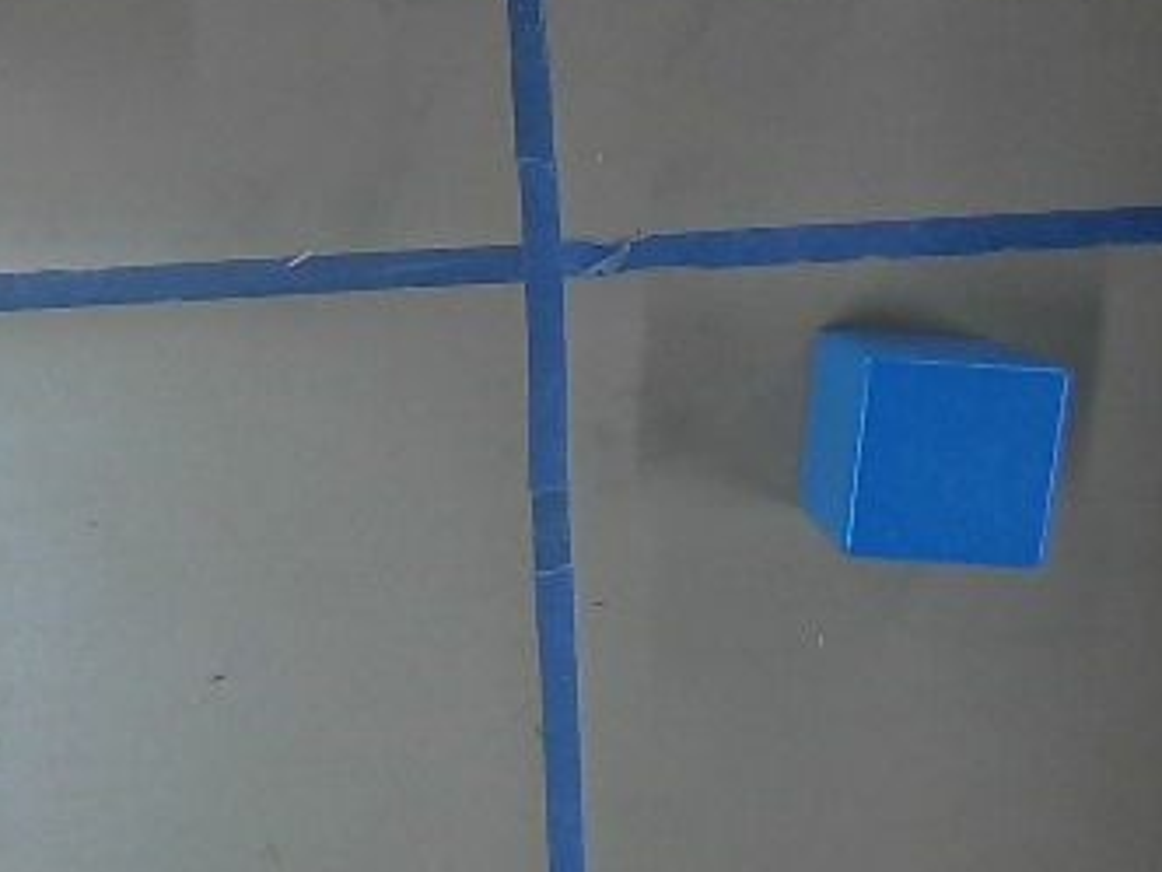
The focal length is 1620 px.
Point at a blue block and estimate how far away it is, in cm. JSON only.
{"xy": [932, 446], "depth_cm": 38.0}
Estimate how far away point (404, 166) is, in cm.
42.1
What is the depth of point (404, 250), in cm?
42.4
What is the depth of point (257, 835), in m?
0.451
